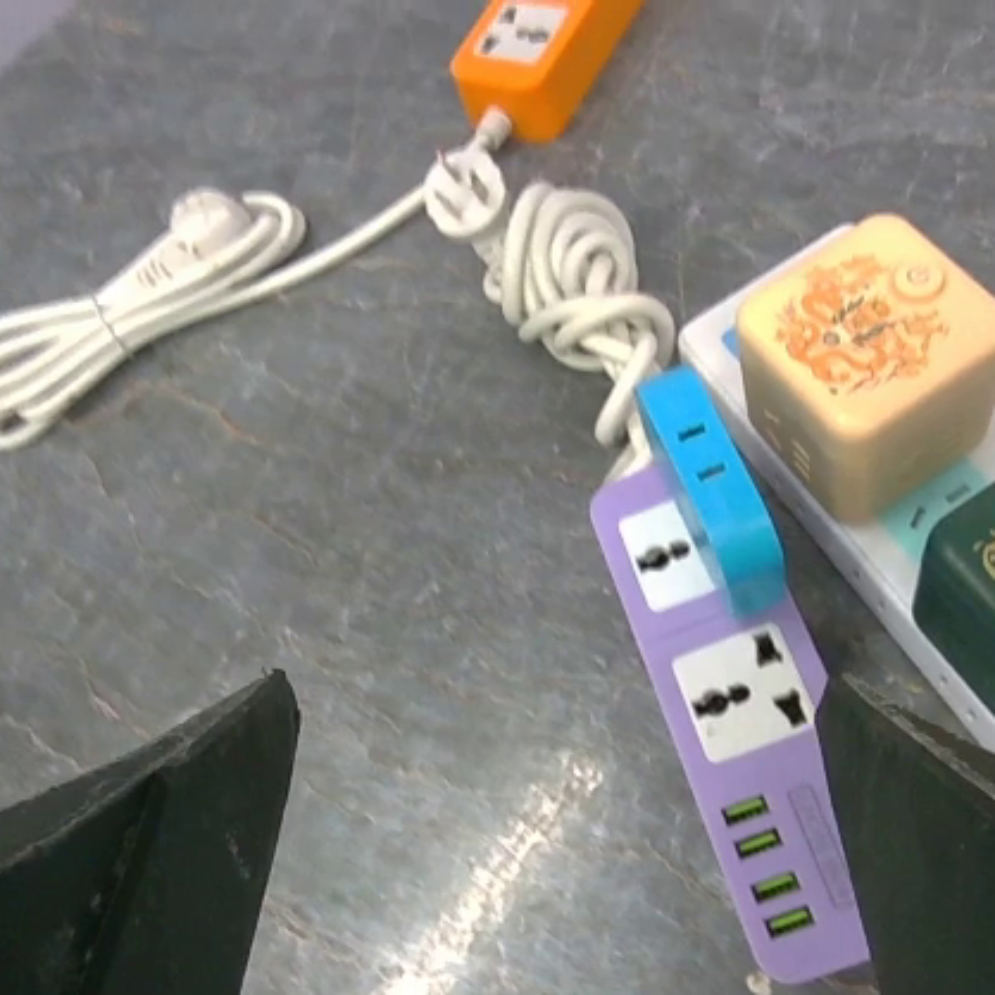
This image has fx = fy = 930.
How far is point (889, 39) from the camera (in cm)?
39.7
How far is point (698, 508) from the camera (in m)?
0.234
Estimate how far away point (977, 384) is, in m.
0.245
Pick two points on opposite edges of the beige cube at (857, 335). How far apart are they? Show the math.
Physical size ≈ 7.3 cm
Endpoints: (806, 262), (948, 465)
Apparent size = √((948 − 806)² + (465 − 262)²) = 248 px
